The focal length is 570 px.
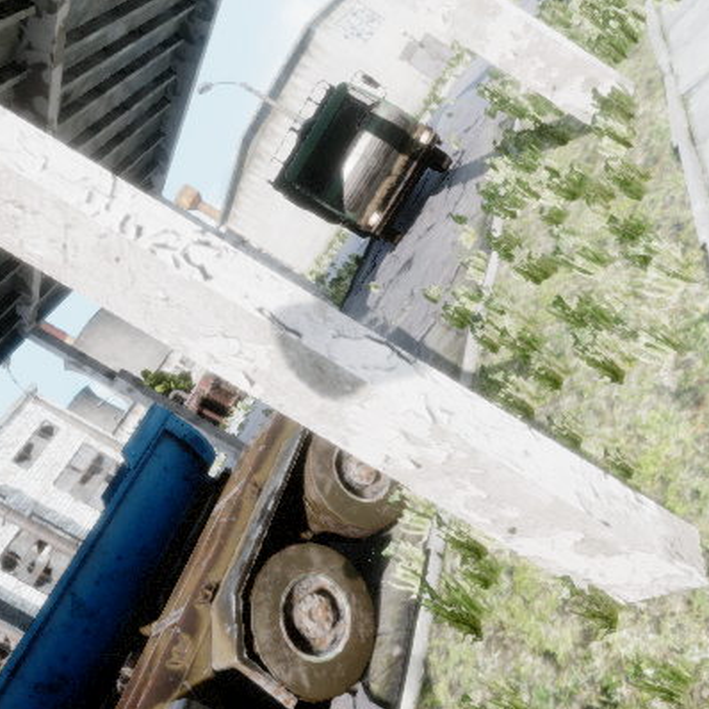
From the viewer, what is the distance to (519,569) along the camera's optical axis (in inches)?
173

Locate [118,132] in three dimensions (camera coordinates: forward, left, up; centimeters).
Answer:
(1482, 663, 624)

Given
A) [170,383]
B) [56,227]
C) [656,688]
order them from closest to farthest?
[56,227] → [656,688] → [170,383]

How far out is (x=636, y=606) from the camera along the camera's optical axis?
3385mm

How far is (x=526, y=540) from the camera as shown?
3298 mm

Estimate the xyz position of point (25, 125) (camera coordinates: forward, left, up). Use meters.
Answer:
(2.48, 1.57, 1.10)

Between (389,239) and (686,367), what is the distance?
1191cm

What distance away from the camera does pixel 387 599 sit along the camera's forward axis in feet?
19.3

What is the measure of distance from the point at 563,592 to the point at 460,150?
513 inches

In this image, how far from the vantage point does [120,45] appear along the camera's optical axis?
38.8 ft

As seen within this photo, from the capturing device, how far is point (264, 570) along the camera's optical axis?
215 inches

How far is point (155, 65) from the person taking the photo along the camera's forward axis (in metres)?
14.8

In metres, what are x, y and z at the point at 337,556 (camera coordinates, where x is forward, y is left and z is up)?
(5.87, 0.20, -1.95)

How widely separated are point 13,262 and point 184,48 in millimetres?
7726

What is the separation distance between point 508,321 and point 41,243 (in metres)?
4.64

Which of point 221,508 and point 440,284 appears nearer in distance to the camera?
point 221,508

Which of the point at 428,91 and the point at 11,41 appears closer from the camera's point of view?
the point at 11,41

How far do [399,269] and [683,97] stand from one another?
8.12 meters

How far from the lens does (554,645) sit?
3750 millimetres

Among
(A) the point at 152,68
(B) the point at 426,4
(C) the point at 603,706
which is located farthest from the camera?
(A) the point at 152,68

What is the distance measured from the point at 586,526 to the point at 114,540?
8.56 m

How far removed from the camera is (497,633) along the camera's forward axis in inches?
167

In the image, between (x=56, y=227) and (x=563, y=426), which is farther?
(x=563, y=426)
